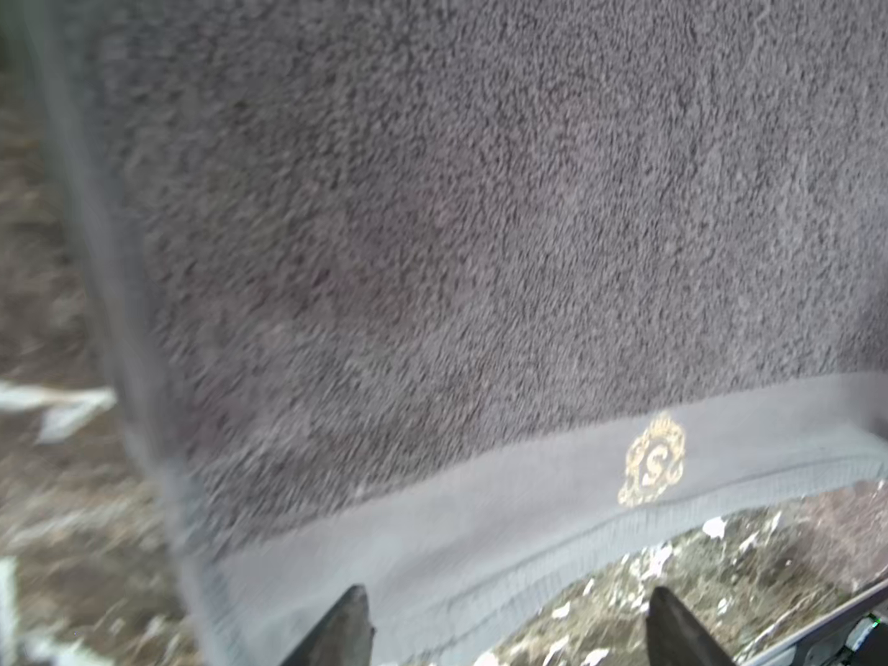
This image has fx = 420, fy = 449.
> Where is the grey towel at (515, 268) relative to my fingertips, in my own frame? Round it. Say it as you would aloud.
zero centimetres to the right / five centimetres up / eight centimetres forward
